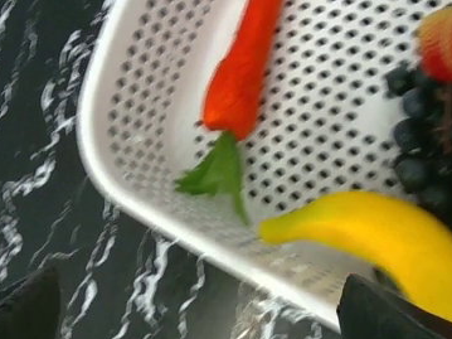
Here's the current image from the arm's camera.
<question>To crop away whatever lies beyond the red pepper near (246, 45), on the side opposite the yellow banana near (403, 251), which edge of the image would you trim, left or right?
A) left
B) right</question>
<answer>A</answer>
<question>If the image is cropped to the columns between its left edge and the red pepper near (246, 45)'s center, is the yellow banana near (403, 251)'s center inside the crop?
A) yes
B) no</question>
<answer>B</answer>
<question>If the photo is cropped starting at the lower edge, would the yellow banana near (403, 251) be removed before the red pepper near (246, 45)?
A) yes
B) no</question>
<answer>A</answer>
<question>Would cropping away the right half of the photo leave the part of the white basket near (107, 161) in it?
A) no
B) yes</question>
<answer>B</answer>
<question>If each object's y is its pixel distance from the top edge of the image, which is farther from zero, the red pepper near (246, 45) or the yellow banana near (403, 251)?
A) the yellow banana
B) the red pepper</question>
<answer>A</answer>
